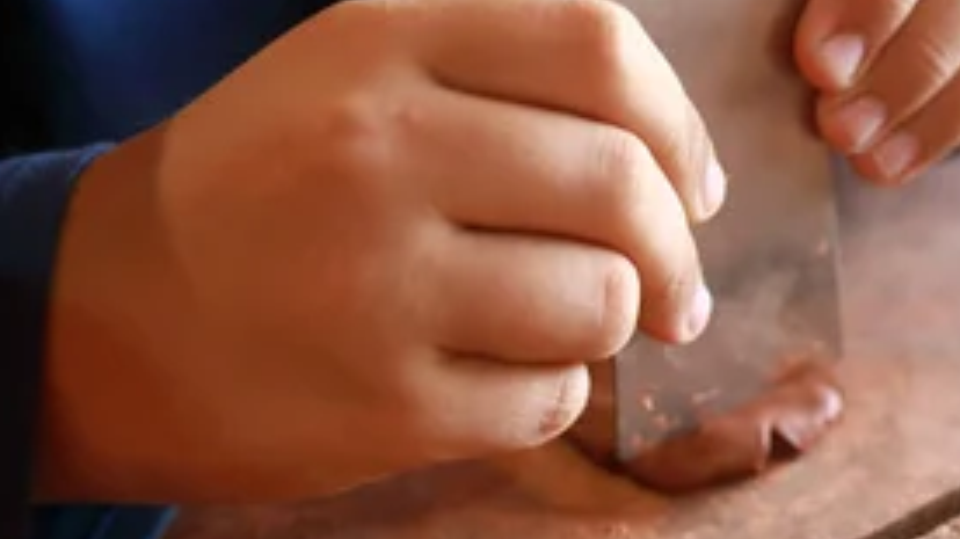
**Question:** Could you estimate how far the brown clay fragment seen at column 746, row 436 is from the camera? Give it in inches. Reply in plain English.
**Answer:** Estimated at 12.9 inches.

